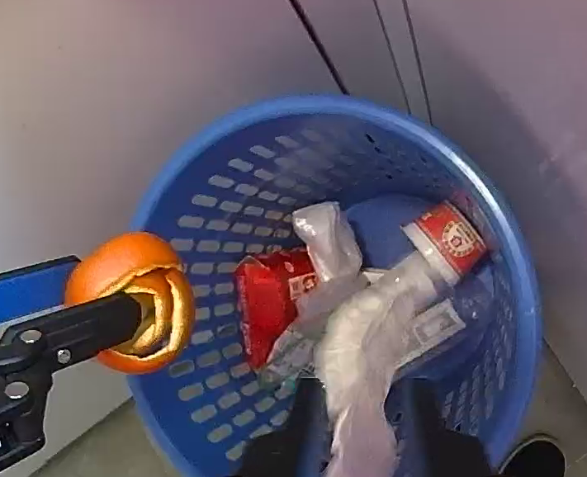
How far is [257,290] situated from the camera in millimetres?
401

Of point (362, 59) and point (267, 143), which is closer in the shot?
point (267, 143)

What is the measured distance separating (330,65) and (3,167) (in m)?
0.244

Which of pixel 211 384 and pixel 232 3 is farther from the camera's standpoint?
pixel 211 384

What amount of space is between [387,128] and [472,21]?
0.236 feet

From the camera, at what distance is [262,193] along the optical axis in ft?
1.189

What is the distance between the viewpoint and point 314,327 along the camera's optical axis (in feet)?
1.352

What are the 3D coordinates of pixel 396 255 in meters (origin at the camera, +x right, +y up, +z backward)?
(0.087, -0.014, -0.424)

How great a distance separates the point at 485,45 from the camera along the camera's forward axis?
0.712 feet

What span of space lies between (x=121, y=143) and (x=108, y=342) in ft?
0.626

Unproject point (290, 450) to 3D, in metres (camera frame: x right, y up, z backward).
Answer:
(-0.001, -0.040, -0.091)

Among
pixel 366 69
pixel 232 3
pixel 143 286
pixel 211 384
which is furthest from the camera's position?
pixel 366 69

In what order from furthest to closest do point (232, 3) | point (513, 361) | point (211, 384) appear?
1. point (211, 384)
2. point (232, 3)
3. point (513, 361)

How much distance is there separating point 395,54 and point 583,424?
1.726ft

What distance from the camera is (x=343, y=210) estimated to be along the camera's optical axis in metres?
0.434

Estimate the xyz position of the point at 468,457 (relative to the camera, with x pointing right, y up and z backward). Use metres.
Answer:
(0.031, -0.040, -0.083)

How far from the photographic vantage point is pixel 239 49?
1.008ft

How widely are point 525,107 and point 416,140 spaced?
5.8 centimetres

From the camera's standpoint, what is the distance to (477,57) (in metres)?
0.235

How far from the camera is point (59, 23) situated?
0.707 ft

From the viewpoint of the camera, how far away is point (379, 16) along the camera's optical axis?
346mm

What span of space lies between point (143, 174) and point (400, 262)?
0.217 m
